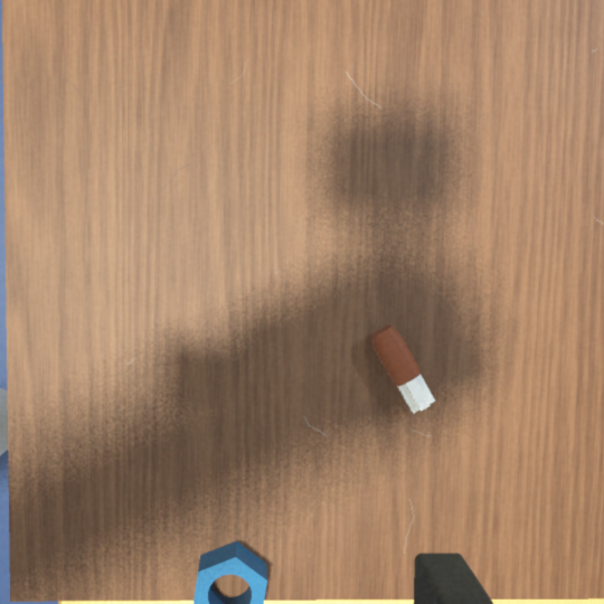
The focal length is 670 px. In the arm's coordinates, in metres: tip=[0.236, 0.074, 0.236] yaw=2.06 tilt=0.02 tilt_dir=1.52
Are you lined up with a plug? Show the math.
Plug: pixel (402, 368)
Spot straight below the gripper: (229, 395)
Error right in the image ≈ 0.080 m
Error up in the image ≈ 0.015 m
Image right, in the arm's axes = (cos(yaw), sin(yaw)) = (cos(2.06), sin(2.06)) = (-0.470, 0.883)
Image up, in the arm's axes = (-sin(yaw), cos(yaw)) = (-0.883, -0.470)
Move = error right * image right + error up * image up = 0.080 * (-0.470, 0.883) + 0.015 * (-0.883, -0.470) = (-0.051, 0.064) m
Target = tip + move = (0.236, 0.074) + (-0.051, 0.064) = (0.185, 0.138) m
Length of the move = sqrt((-0.051)^2 + 0.064^2) = 0.082 m
Lined up (within 0.02 m)? 0.082 >= 0.02, so no
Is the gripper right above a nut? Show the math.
Nut: pixel (230, 564)
Spot straight below the gripper: (229, 395)
Error right in the image ≈ 0.002 m
Error up in the image ≈ -0.075 m
Image right, in the arm's axes = (cos(yaw), sin(yaw)) = (cos(2.06), sin(2.06)) = (-0.470, 0.883)
Image up, in the arm's axes = (-sin(yaw), cos(yaw)) = (-0.883, -0.470)
Move = error right * image right + error up * image up = 0.002 * (-0.470, 0.883) + (-0.075) * (-0.883, -0.470) = (0.065, 0.037) m
Target = tip + move = (0.236, 0.074) + (0.065, 0.037) = (0.301, 0.111) m
Length of the move = sqrt(0.065^2 + 0.037^2) = 0.075 m
Lined up (within 0.02 m)? 0.075 >= 0.02, so no
